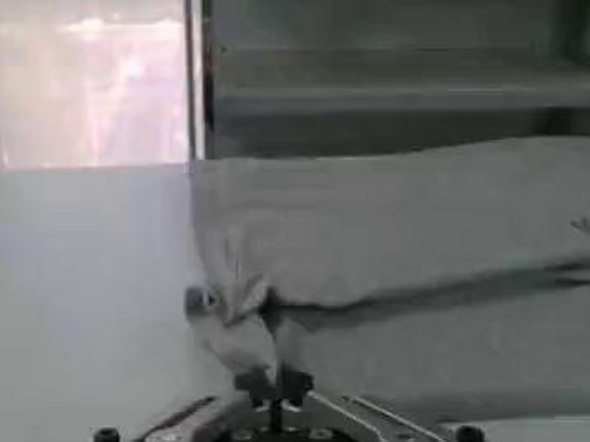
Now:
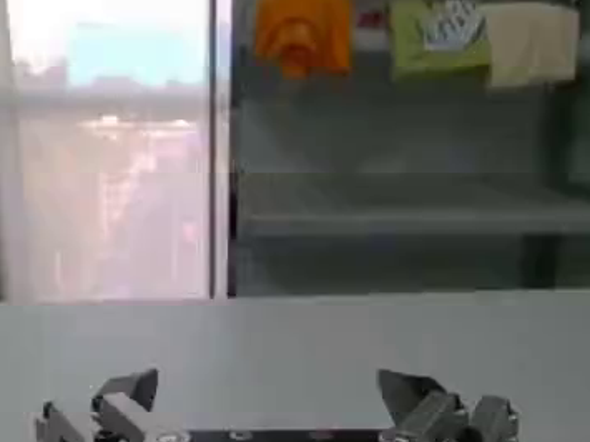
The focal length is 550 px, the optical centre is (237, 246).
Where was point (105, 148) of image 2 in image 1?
[71, 26]
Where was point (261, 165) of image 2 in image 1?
[242, 39]
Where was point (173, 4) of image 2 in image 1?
out of view
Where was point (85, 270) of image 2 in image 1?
[60, 164]
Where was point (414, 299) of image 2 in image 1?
[416, 161]
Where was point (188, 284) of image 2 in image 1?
hidden
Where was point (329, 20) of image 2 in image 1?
out of view
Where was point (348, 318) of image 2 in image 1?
[335, 181]
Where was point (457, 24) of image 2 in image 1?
out of view
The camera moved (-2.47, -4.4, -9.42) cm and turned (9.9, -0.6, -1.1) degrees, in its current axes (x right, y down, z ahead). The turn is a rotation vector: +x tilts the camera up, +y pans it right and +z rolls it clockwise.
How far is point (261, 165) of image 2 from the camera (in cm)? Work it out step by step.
Same point in image 1: (242, 39)
Lens distortion: small
Corrected for the turn = (242, 39) rotated by (-9.9, 0.6, 1.1) degrees = (250, 142)
Shift in y = 142 − 165 = -23 px
Pixels from centre = 142 − 246 = -104 px
Depth = (focal length × move down − pixels from centre × move ahead) ÷ shift = (550 × (-4.4) − (-104) × (-9.42)) ÷ (-23) = (-2420 − 979.68) ÷ (-23) = -3399.68 ÷ (-23) = 147.8 cm
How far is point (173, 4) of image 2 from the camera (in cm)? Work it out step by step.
Same point in image 1: out of view, so can't triangulate
Depth ≈ 149.9 cm
